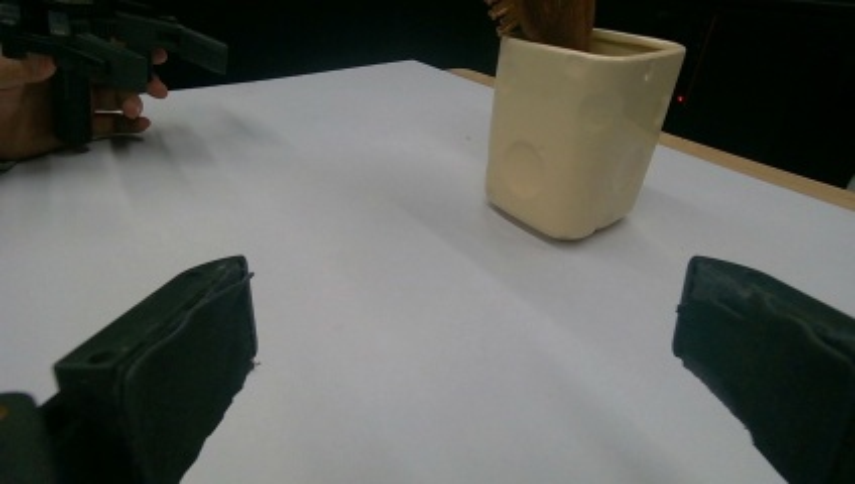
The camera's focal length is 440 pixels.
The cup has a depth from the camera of 8.8 inches.
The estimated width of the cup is 3.8 inches.
